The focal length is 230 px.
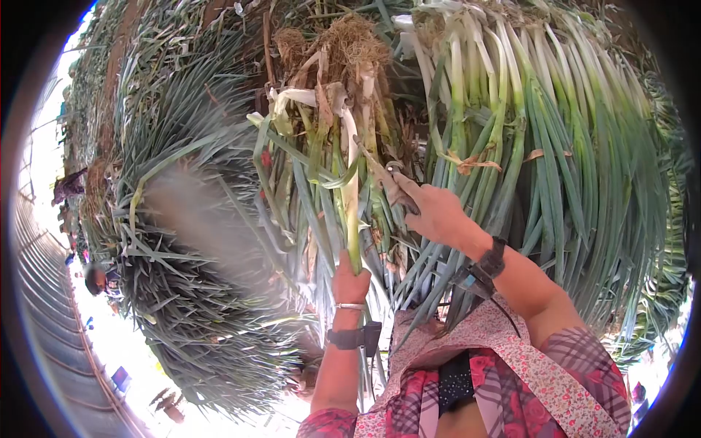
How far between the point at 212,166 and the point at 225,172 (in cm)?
6.2

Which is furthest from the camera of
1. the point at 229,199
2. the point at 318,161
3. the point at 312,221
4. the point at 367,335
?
the point at 229,199

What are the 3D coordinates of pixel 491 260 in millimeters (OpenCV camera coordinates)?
(187, 49, 276)

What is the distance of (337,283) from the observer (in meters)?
0.41

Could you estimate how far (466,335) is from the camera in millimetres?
414

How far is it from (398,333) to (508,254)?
43.3 cm

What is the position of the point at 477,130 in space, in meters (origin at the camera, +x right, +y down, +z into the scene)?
(0.277, -0.221, 0.438)

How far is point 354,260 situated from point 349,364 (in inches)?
8.04

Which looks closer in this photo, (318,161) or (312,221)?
(318,161)

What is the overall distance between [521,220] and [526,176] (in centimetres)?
10.8

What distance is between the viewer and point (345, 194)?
1.479 feet

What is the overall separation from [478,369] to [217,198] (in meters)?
0.87

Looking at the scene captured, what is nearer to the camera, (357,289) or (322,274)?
(357,289)

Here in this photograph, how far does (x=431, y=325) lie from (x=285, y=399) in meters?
1.42

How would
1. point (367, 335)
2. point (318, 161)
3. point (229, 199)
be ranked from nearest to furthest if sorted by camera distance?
point (367, 335) < point (318, 161) < point (229, 199)

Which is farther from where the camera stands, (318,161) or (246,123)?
(246,123)

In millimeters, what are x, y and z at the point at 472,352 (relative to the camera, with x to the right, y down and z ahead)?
(162, 181, 254)

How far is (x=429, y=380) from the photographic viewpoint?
245 mm

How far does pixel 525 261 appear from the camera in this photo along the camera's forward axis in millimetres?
262

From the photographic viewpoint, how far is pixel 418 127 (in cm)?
80.0

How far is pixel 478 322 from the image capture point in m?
0.46

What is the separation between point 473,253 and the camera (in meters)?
0.29

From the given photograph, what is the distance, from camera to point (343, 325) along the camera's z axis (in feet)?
1.20
